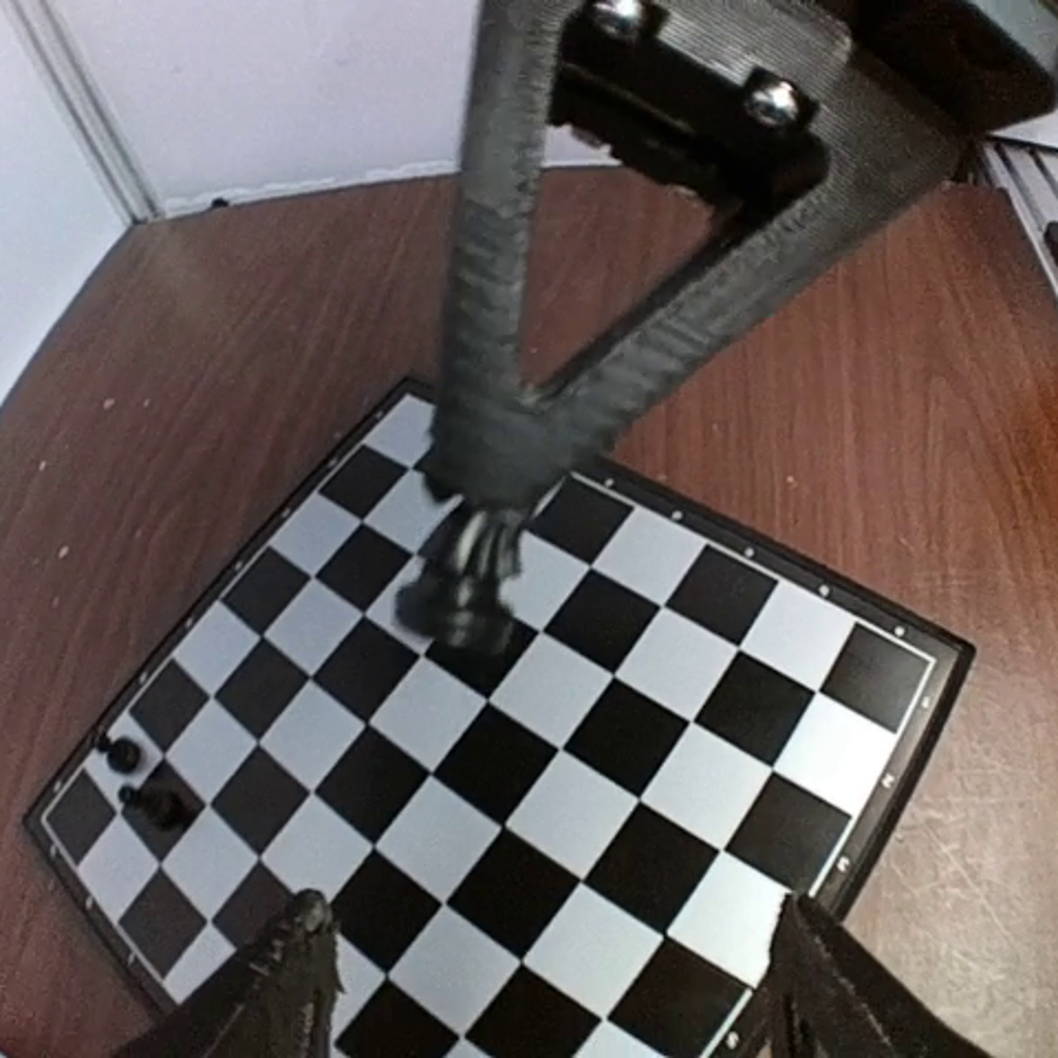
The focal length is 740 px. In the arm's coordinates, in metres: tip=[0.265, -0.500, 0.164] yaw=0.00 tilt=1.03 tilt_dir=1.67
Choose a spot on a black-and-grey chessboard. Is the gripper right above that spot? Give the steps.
Black-and-grey chessboard: at (558, 832)
Spot straight below the gripper: (625, 964)
Gap right in the image ≈ -0.021 m
Gap up in the image ≈ 0.044 m
Image right, in the arm's axes = (cos(yaw), sin(yaw)) = (cos(0.00), sin(0.00)) = (1.000, 0.000)
Image up, in the arm's axes = (-sin(yaw), cos(yaw)) = (0.000, 1.000)
Move = gap right × image right + gap up × image up = -0.021 × (1.000, 0.000) + 0.044 × (0.000, 1.000) = (-0.021, 0.044) m
Target = tip + move = (0.265, -0.500) + (-0.021, 0.044) = (0.244, -0.456) m
Distance to move = √((-0.021)² + 0.044²) = 0.049 m
Lined up (within 0.02 m)? 0.049 ≥ 0.02, so no
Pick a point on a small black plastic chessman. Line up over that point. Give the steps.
Small black plastic chessman: at (162, 805)
Spot straight below the gripper: (625, 964)
Gap right in the image ≈ -0.172 m
Gap up in the image ≈ 0.047 m
Image right, in the arm's axes = (cos(yaw), sin(yaw)) = (cos(0.00), sin(0.00)) = (1.000, 0.000)
Image up, in the arm's axes = (-sin(yaw), cos(yaw)) = (0.000, 1.000)
Move = gap right × image right + gap up × image up = -0.172 × (1.000, 0.000) + 0.047 × (0.000, 1.000) = (-0.172, 0.047) m
Target = tip + move = (0.265, -0.500) + (-0.172, 0.047) = (0.093, -0.453) m
Distance to move = √((-0.172)² + 0.047²) = 0.178 m
Already lined up (within 0.02 m)? 0.178 ≥ 0.02, so no
